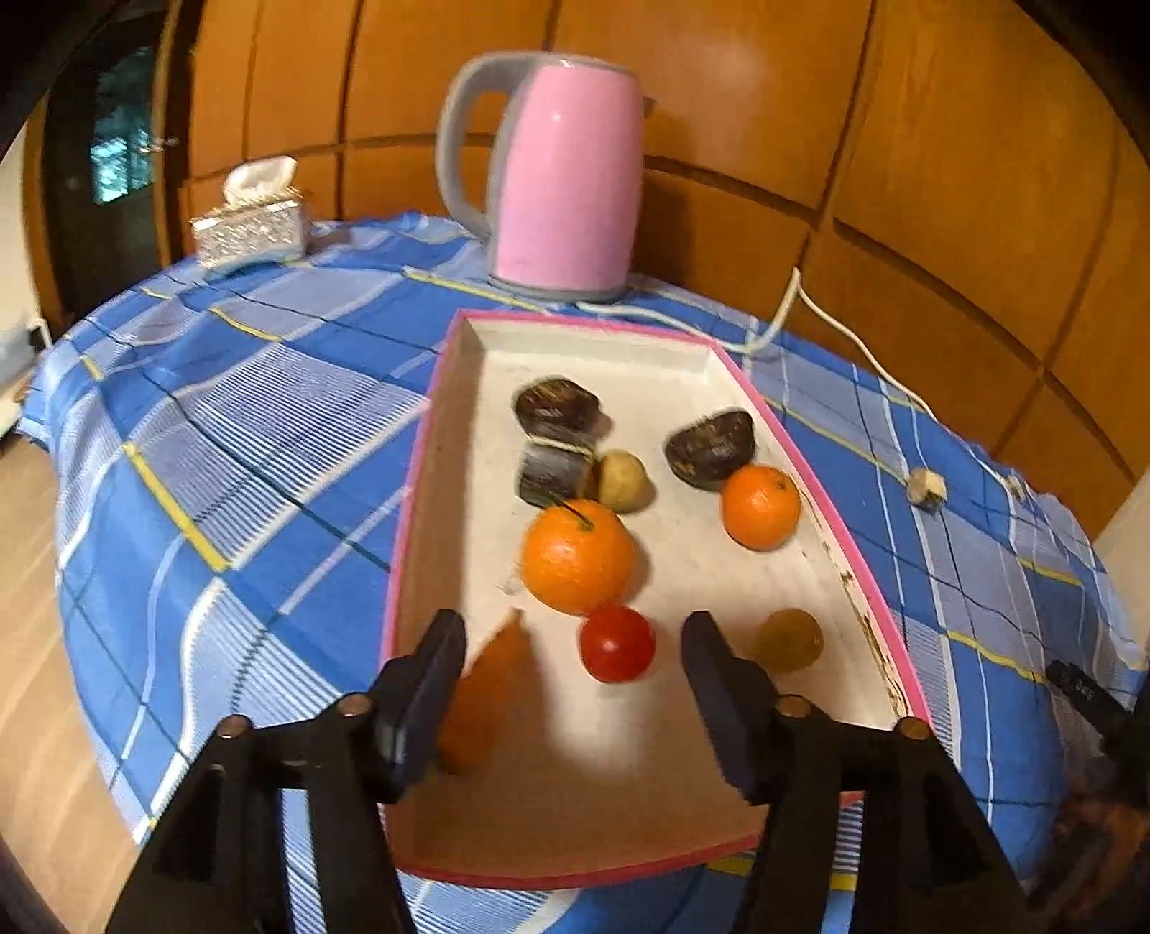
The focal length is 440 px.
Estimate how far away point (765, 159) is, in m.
0.356
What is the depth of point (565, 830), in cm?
10.7
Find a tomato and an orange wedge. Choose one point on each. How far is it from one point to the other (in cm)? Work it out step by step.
Tomato: pixel (617, 644), depth: about 12.6 cm
Orange wedge: pixel (497, 683), depth: about 12.5 cm
Offset across the image: about 3.9 cm
Depth offset = 12.6 - 12.5 = 0.1 cm
Distance = sqrt(offset across the image^2 + depth offset^2) = sqrt(3.9^2 + 0.1^2) = 3.9 cm
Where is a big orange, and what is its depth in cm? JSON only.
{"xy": [577, 557], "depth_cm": 14.4}
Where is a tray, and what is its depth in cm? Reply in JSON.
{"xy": [414, 504], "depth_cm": 15.4}
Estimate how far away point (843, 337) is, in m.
0.448
